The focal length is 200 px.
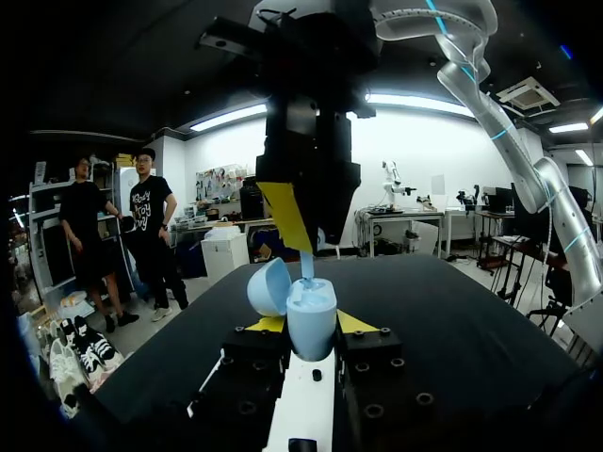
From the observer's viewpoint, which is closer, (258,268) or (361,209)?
(258,268)

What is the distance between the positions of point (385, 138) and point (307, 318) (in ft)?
10.68

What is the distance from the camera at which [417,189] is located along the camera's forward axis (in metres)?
2.75

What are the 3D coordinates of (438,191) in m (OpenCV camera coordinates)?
(1.771, -0.654, 2.409)

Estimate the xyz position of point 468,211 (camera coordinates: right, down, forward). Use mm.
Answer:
(2230, -375, 2242)

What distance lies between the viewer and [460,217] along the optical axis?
2828 millimetres

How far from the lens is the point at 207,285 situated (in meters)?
2.29

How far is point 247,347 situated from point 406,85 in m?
3.36

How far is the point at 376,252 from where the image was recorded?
105.43 inches

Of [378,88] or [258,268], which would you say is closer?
[258,268]

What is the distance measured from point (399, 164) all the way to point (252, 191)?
7.252 ft

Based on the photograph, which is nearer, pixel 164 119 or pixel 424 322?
pixel 424 322

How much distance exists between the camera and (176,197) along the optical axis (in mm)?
2953

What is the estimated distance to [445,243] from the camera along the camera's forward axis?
2.69 metres

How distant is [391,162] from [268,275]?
2984mm

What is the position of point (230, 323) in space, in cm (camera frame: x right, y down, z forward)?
(-15.9, 16.2, 32.5)

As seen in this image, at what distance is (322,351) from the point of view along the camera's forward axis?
9.3 centimetres

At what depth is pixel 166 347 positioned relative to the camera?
0.23 m

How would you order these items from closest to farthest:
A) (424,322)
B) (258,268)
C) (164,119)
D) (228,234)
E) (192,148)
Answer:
(424,322)
(258,268)
(228,234)
(164,119)
(192,148)

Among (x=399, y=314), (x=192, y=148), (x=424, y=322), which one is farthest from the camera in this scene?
(x=192, y=148)

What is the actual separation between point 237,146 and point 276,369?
3.59 metres

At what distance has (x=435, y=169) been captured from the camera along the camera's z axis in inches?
104.99

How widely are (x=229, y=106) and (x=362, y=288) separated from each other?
3322 mm
